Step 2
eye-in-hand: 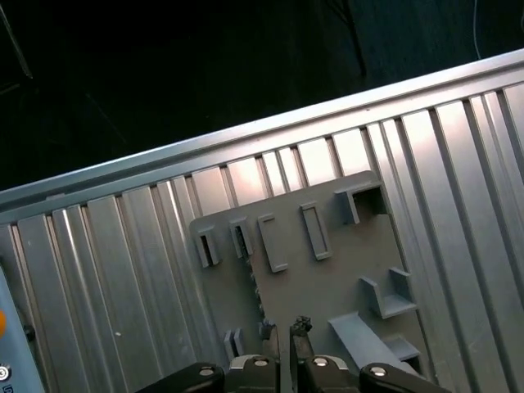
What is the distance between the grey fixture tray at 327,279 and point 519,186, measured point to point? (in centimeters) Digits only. 23.6
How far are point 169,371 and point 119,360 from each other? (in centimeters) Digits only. 5.6
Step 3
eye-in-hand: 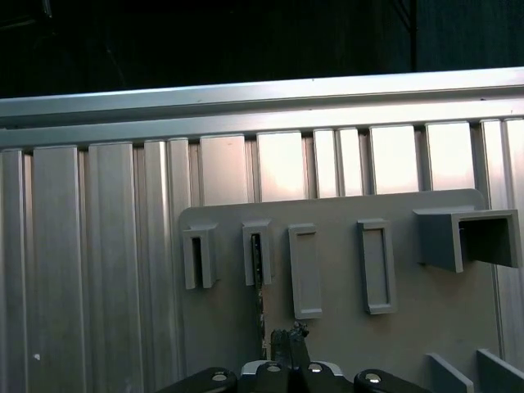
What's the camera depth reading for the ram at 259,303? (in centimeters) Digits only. 20.7
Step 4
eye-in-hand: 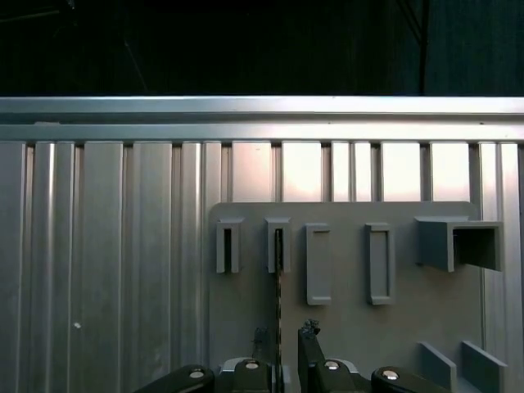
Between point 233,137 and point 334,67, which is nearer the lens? point 233,137
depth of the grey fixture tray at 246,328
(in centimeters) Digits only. 24.8
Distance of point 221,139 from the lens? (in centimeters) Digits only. 25.9
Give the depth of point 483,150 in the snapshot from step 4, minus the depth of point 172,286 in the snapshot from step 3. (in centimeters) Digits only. 3.8
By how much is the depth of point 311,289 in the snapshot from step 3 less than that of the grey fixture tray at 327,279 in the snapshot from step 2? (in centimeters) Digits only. 13.6
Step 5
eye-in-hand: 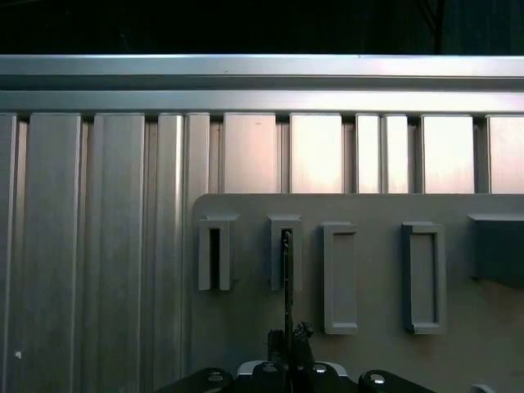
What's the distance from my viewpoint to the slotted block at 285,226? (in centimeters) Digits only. 17.3
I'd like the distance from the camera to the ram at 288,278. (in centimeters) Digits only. 15.7
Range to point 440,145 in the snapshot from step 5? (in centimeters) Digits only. 19.2
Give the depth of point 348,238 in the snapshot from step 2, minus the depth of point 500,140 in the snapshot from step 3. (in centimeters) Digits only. 11.8
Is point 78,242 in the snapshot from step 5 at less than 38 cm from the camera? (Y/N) Y
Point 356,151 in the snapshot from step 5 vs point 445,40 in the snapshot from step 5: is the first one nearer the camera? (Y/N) Y
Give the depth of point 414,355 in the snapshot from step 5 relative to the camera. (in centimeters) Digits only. 18.1
